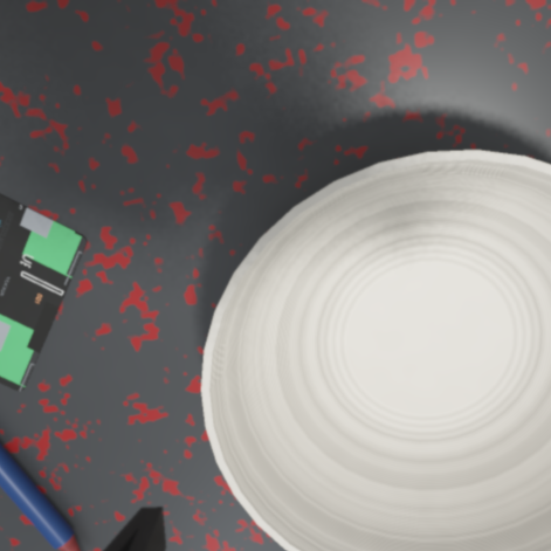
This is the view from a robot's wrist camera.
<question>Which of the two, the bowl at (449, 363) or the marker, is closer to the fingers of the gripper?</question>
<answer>bowl</answer>
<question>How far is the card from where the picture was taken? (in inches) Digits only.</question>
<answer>11.0</answer>
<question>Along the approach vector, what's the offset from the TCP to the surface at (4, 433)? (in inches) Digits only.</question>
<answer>6.6</answer>
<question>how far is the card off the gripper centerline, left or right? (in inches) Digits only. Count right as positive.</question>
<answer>-5.8</answer>
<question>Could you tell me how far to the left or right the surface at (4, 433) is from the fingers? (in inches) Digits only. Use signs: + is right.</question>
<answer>-6.3</answer>
